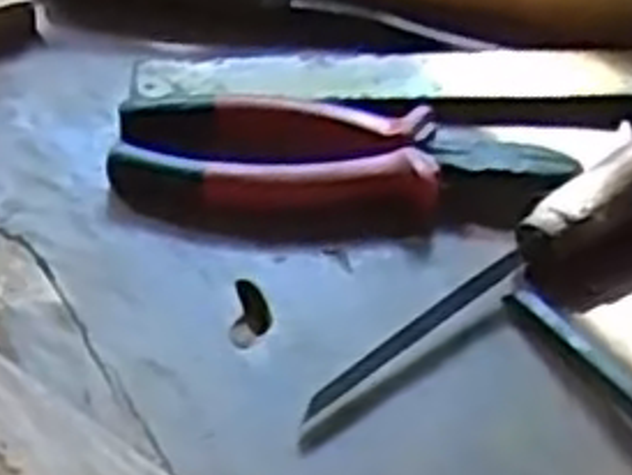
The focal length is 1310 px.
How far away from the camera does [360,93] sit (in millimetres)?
579

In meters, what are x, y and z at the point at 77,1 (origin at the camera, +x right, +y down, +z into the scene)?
(-0.115, -0.114, 0.628)

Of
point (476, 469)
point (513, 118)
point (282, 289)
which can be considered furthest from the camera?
point (513, 118)

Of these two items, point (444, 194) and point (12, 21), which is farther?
point (12, 21)

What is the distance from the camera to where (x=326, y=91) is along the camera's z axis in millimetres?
577

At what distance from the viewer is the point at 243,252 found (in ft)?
1.657

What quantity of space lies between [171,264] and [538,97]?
0.188 m

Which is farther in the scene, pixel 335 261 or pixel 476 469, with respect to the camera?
pixel 335 261

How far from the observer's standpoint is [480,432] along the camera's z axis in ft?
1.464

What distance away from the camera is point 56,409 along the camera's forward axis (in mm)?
433

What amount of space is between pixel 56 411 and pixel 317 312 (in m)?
0.105

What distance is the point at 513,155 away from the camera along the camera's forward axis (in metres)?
0.528

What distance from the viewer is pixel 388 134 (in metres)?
0.534

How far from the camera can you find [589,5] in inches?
23.93

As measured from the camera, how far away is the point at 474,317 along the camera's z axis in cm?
48.4

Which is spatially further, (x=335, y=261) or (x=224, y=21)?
(x=224, y=21)

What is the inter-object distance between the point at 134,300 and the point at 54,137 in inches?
4.15

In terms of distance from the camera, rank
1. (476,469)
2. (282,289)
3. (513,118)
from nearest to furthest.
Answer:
(476,469), (282,289), (513,118)

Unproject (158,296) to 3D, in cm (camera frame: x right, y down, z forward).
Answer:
(-5.9, 2.2, 49.2)

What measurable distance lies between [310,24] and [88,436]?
0.258 meters

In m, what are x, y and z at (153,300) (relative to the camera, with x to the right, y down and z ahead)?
(-0.060, 0.023, 0.490)

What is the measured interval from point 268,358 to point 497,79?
19.1 cm

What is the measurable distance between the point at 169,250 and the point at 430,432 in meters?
0.129
